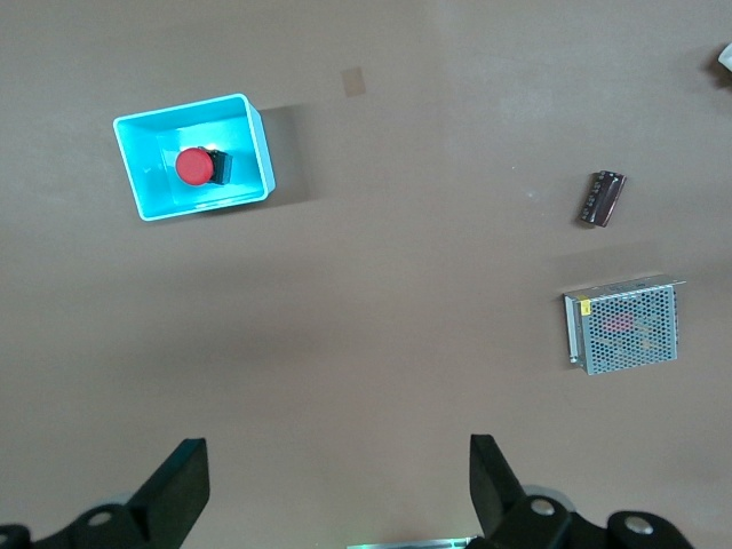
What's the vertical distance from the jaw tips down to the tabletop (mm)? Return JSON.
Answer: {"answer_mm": 400}
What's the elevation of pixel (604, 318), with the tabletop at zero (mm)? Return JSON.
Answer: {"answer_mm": 34}
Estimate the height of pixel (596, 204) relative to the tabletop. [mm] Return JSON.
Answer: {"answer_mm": 17}
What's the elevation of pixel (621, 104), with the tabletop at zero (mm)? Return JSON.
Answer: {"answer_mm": 0}
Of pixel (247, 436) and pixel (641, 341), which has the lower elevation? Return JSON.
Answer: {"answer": "pixel (247, 436)"}
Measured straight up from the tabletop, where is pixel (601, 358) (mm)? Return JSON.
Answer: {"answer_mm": 33}
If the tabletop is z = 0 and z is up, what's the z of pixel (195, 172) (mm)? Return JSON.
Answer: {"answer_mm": 79}
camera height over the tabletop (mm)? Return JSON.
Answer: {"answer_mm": 544}
